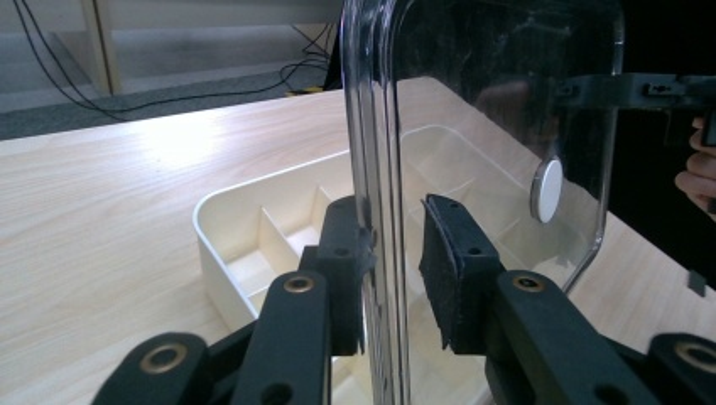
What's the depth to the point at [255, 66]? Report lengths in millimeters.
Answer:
1781 mm
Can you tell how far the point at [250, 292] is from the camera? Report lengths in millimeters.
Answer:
286 mm
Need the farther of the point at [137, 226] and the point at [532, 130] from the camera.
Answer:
the point at [137, 226]
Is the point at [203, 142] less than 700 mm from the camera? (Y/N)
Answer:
Y
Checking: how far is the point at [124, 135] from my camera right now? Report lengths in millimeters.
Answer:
359 mm
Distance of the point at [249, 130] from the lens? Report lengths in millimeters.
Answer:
421 mm
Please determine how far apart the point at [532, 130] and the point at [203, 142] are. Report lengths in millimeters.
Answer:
315 mm
